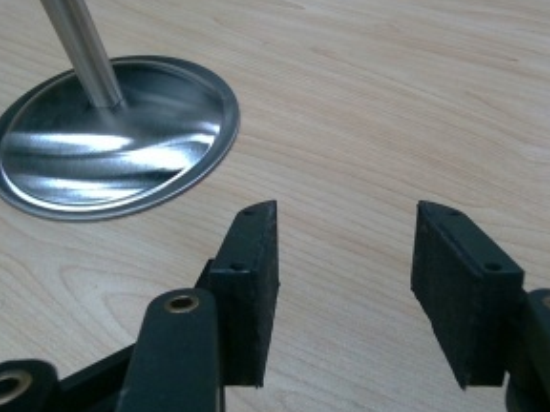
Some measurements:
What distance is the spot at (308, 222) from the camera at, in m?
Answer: Somewhere near 0.210 m.
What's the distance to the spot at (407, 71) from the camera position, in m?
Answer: About 0.287 m from the camera.
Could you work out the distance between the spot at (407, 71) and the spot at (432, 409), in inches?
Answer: Close to 8.8 in.
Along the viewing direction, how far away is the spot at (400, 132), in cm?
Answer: The camera is 24.9 cm from the spot at (400, 132).
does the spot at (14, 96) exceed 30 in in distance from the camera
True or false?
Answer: false
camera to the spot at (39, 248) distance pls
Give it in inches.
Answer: Roughly 8.3 in from the viewpoint.
